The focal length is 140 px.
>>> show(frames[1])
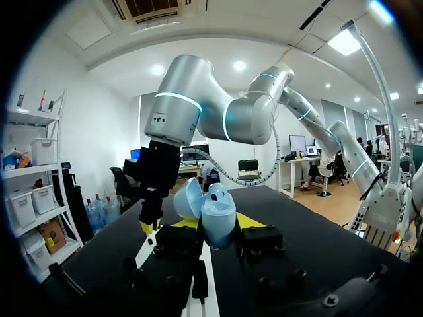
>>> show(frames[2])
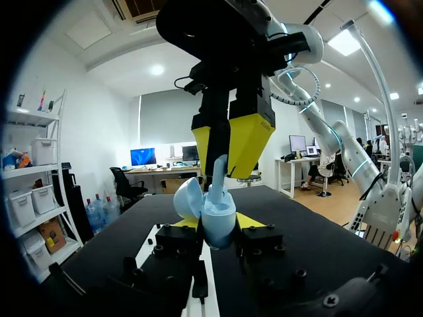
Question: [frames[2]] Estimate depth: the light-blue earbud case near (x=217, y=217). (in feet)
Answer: 0.3 ft

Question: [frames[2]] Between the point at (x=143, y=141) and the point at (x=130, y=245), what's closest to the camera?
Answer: the point at (x=130, y=245)

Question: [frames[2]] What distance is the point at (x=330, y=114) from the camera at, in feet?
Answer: 9.9 ft

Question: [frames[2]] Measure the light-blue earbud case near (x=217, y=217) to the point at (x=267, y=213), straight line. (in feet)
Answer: 1.3 ft

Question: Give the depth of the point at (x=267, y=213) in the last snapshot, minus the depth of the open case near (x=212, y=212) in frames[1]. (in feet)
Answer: 1.0 ft

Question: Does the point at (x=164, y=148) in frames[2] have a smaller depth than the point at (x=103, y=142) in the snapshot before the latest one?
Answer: no

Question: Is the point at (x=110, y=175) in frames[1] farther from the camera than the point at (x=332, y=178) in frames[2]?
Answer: no

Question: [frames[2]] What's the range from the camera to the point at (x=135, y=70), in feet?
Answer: 5.5 ft

